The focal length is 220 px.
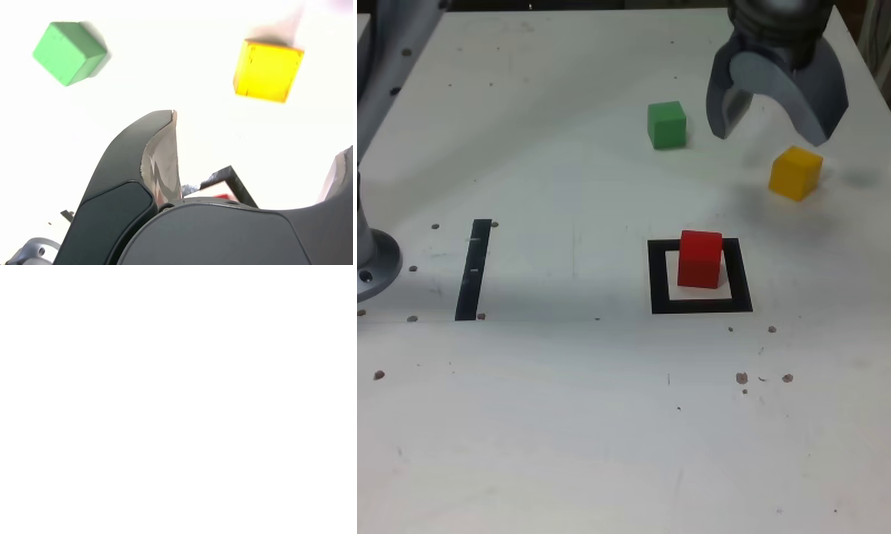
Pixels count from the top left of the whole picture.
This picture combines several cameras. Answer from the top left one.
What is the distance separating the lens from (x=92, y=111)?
25.4 cm

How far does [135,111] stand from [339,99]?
204 millimetres

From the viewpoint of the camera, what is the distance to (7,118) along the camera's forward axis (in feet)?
0.926

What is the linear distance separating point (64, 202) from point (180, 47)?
0.973 ft

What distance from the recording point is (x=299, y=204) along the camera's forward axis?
0.258 meters

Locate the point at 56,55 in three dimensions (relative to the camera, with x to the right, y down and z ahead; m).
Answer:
(-0.105, -0.068, 0.189)

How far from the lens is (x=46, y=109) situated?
265 mm

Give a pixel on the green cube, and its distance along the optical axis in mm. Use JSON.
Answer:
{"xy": [69, 52], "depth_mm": 185}

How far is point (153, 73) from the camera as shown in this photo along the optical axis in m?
0.220

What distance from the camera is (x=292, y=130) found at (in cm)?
22.0

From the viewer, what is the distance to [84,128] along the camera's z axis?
0.267m

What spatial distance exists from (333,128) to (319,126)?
1.4 cm

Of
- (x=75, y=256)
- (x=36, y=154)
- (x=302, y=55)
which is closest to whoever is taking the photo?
(x=75, y=256)

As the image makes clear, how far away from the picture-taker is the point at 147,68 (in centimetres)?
21.9

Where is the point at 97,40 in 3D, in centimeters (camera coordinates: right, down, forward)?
(-7.8, -9.2, 21.6)

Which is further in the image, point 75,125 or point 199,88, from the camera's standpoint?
point 75,125

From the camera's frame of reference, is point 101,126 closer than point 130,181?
No

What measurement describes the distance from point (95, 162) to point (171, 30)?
19.2 centimetres
